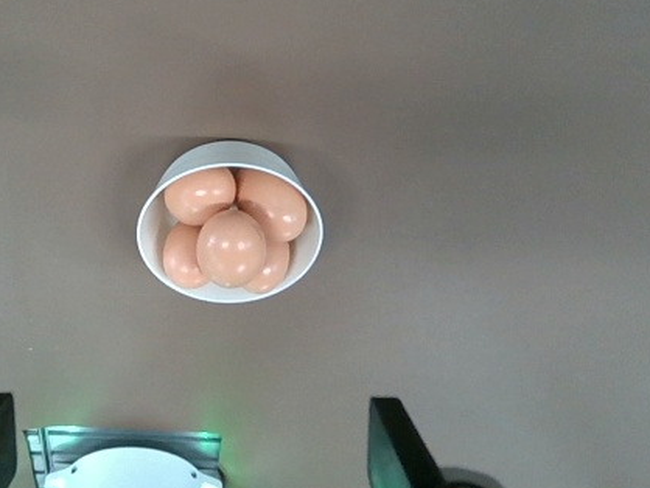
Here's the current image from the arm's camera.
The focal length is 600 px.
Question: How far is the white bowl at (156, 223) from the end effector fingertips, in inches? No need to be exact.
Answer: roughly 10 inches

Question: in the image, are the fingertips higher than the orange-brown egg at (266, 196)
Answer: No.

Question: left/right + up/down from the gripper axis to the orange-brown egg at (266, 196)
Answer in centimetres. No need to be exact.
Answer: Go 3 centimetres to the right and 3 centimetres up.

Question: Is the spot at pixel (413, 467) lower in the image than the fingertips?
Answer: Yes.

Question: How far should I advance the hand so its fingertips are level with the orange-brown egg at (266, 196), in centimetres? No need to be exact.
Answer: Approx. 21 centimetres.

